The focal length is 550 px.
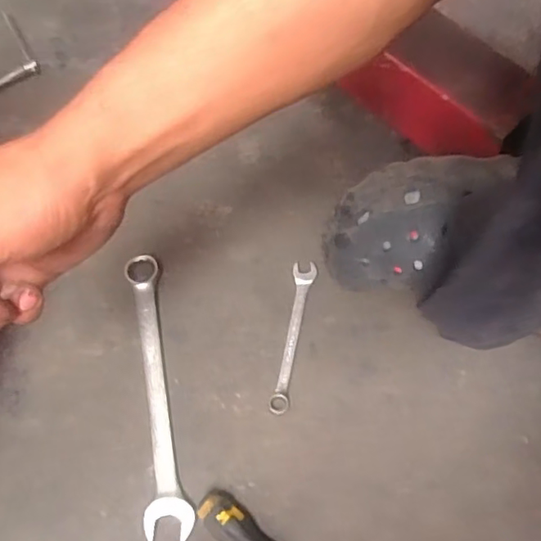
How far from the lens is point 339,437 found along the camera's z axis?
0.524 m

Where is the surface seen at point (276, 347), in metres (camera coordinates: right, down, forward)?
(0.008, 0.082, 0.559)

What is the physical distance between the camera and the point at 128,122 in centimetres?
28.8

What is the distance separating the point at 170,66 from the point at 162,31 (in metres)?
0.016

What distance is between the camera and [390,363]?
1.789ft

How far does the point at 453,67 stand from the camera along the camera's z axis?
1.480 feet

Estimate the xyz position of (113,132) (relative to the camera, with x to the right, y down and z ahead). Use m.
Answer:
(-0.075, -0.065, 0.287)

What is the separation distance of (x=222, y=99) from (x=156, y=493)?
14.35 inches

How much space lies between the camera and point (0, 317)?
298mm

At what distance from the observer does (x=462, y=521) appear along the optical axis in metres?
0.477

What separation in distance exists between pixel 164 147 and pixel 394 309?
334 mm

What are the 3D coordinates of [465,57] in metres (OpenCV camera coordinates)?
(0.156, -0.164, 0.448)

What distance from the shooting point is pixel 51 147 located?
0.282m

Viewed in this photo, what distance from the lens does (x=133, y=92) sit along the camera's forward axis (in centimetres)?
28.5

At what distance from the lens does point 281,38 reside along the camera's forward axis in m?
0.283

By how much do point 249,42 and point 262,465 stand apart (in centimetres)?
37.7

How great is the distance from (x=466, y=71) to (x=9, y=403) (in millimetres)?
509

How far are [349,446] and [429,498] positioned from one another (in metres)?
0.088
